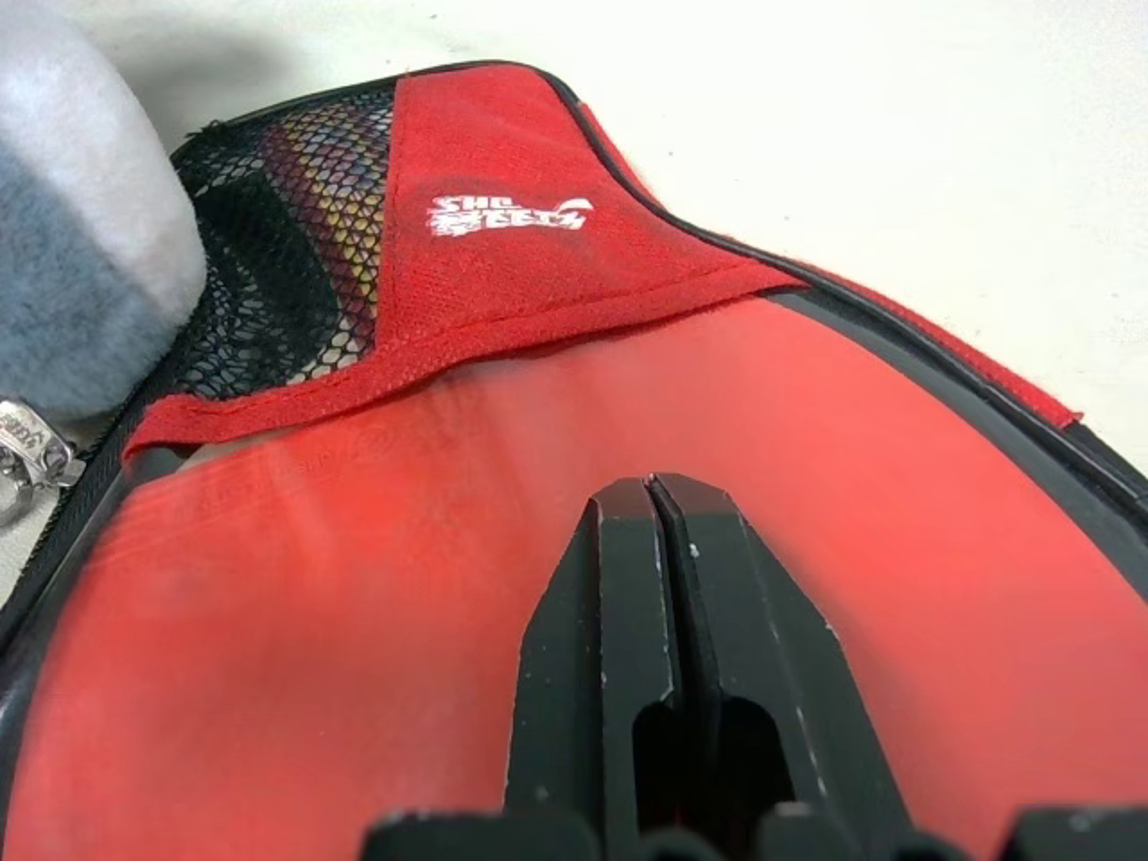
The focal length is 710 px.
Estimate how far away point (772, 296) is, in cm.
12.8
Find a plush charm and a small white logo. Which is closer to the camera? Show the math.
Plush charm: at (101, 252), depth ≈ 11.5 cm
Small white logo: at (456, 216), depth ≈ 13.9 cm
Comparison: 11.5 < 13.9
Closer to the camera: plush charm
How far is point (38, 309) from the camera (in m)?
0.113
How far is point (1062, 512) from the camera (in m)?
0.104
